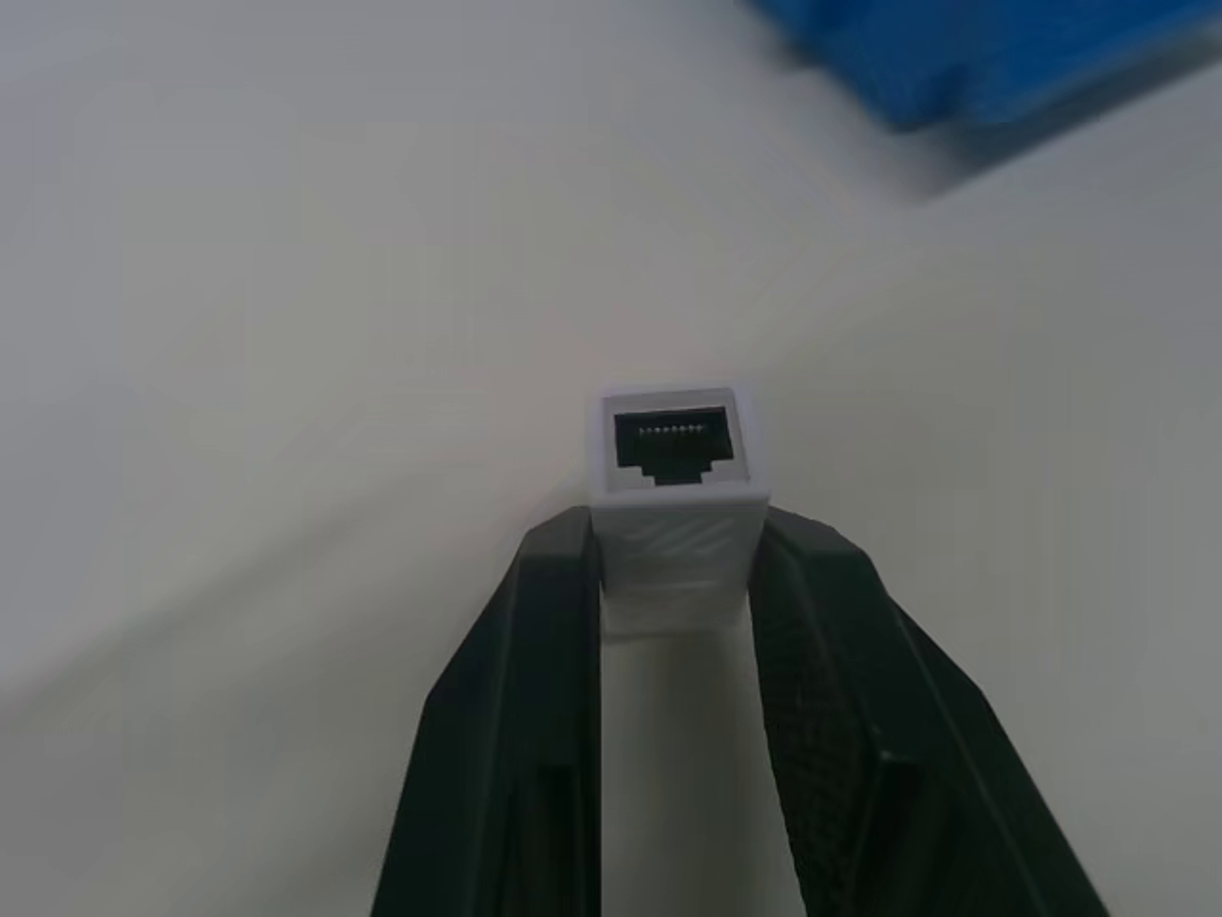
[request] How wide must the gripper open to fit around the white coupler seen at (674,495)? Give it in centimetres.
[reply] 1.9 centimetres
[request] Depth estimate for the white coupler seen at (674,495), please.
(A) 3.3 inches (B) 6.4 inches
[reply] (A)
